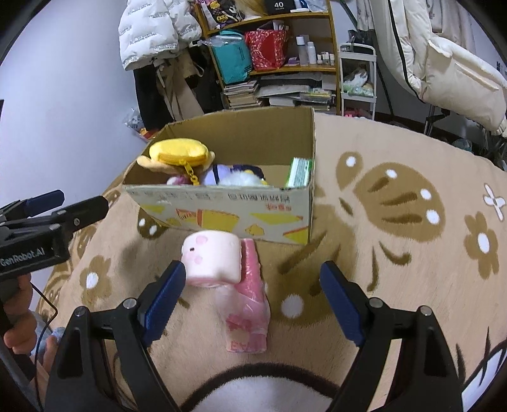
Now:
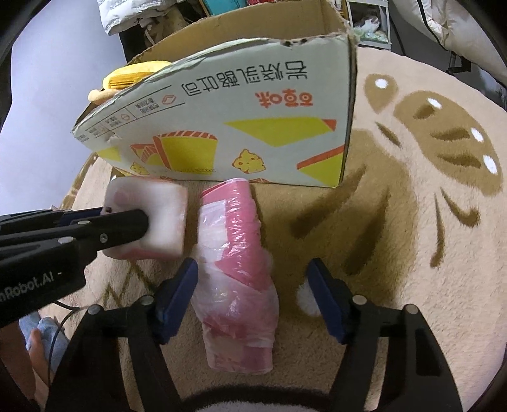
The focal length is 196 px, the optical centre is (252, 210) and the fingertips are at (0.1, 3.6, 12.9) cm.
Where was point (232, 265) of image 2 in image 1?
[244, 288]
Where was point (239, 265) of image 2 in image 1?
[248, 287]
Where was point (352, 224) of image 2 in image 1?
[314, 266]
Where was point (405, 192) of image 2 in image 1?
[350, 247]
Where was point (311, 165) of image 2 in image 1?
[290, 234]
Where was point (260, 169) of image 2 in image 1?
[261, 234]
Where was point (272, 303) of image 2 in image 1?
[267, 310]
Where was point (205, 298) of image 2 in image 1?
[227, 305]
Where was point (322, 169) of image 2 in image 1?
[297, 236]
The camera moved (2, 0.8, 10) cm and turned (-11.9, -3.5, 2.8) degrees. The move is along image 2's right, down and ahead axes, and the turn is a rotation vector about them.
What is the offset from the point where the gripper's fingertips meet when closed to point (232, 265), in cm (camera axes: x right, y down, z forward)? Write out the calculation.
In image 1: (244, 288)
Lens distortion: small
Corrected for the turn = (244, 288) rotated by (11.9, 3.5, -2.8) degrees = (259, 244)
Disparity in x = 259 - 232 = 27 px
Pixels from centre = 259 - 252 = 7 px
Depth = (focal length × move right - pixels from centre × move ahead) / disparity = (196 × 2 - 7 × 10) / 27 = (392 - 70) / 27 = 322 / 27 = 11.9 cm
Right of the camera ≈ -1.3 cm
Down from the camera ≈ 3.5 cm
From the fingertips = (right, down, depth) - fingertips = (-1.3, 3.5, 11.9) - (0.1, 3.6, 12.9) = (-1.4, -0.1, -1.0) cm
Between the fingers? yes
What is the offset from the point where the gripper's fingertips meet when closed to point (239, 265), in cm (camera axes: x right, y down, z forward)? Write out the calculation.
In image 1: (248, 287)
Lens distortion: small
Corrected for the turn = (248, 287) rotated by (11.9, 3.5, -2.8) degrees = (263, 243)
Disparity in x = 263 - 239 = 24 px
Pixels from centre = 263 - 252 = 11 px
Depth = (focal length × move right - pixels from centre × move ahead) / disparity = (196 × 2 - 11 × 10) / 24 = (392 - 110) / 24 = 282 / 24 = 11.8 cm
Right of the camera = (x - centre x) × depth / focal length = (239 - 252) × 11.8 / 196 = -0.8 cm
Down from the camera = (y - centre y) × depth / focal length = (265 - 210) × 11.8 / 196 = 3.3 cm
From the fingertips = (right, down, depth) - fingertips = (-0.8, 3.3, 11.8) - (0.1, 3.6, 12.9) = (-0.9, -0.3, -1.1) cm
Between the fingers? yes
